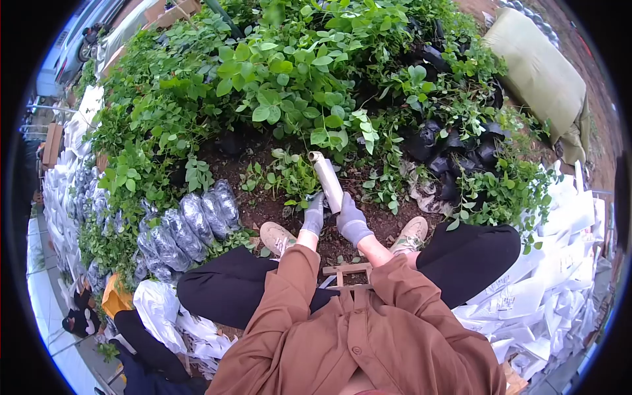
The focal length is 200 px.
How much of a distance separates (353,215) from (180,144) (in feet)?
1.861

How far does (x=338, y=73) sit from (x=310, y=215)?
43.3cm

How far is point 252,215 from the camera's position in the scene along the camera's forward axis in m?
0.729

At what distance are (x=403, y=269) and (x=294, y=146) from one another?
0.577 m

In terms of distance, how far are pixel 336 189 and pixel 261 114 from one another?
0.277 m

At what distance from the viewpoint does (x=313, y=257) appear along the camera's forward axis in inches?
17.89

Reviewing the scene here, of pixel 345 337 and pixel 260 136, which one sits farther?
pixel 260 136

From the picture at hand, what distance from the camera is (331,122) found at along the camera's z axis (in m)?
0.458

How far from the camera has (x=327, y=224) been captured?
2.329ft

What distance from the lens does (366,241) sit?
463 millimetres

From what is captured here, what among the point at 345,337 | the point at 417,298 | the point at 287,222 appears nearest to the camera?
the point at 345,337

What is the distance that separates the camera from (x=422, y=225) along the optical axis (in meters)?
0.661

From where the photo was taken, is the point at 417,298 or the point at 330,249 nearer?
the point at 417,298

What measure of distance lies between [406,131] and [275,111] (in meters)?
0.494

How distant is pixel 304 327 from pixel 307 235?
0.841 feet

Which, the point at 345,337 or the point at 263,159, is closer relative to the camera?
the point at 345,337

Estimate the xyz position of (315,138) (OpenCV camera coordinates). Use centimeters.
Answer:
(-1.4, -15.5, 46.2)

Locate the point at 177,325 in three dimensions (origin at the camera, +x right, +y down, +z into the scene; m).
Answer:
(-0.813, 0.686, 0.766)

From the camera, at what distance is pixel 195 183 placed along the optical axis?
1.902 ft

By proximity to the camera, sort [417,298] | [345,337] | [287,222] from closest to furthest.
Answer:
[345,337] < [417,298] < [287,222]

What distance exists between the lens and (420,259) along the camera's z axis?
54.9cm

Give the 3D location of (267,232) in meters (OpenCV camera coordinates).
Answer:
(-0.192, 0.103, 0.695)

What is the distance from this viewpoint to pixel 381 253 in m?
0.435
